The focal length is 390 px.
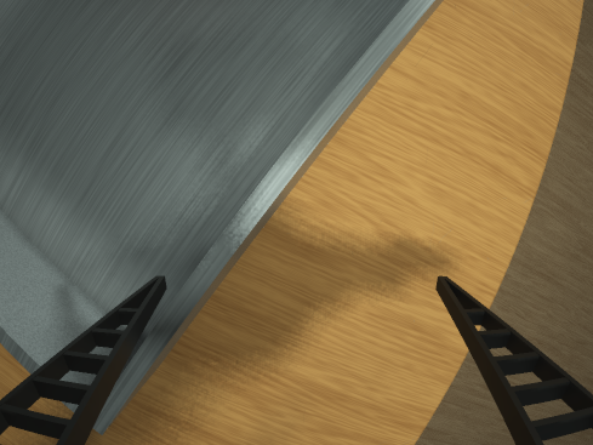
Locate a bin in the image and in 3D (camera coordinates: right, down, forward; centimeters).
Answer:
(134, 117), at (-8.4, -5.5, 18.7)

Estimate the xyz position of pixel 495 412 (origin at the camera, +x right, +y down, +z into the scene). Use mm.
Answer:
(620, 587, 1020)

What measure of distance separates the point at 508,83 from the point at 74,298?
261 mm

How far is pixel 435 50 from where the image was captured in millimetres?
190

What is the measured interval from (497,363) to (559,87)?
184 mm

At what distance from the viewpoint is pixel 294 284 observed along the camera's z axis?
194mm

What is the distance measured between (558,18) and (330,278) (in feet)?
0.717

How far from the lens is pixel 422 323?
0.641ft

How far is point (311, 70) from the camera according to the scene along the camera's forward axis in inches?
7.37

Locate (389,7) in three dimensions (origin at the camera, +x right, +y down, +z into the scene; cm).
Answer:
(5.0, -11.5, 18.6)

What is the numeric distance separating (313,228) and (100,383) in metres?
0.126

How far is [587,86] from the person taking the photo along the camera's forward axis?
0.989 meters

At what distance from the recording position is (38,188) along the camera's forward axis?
18.8cm

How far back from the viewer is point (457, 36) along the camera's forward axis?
19.0 cm

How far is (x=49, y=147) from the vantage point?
0.613ft
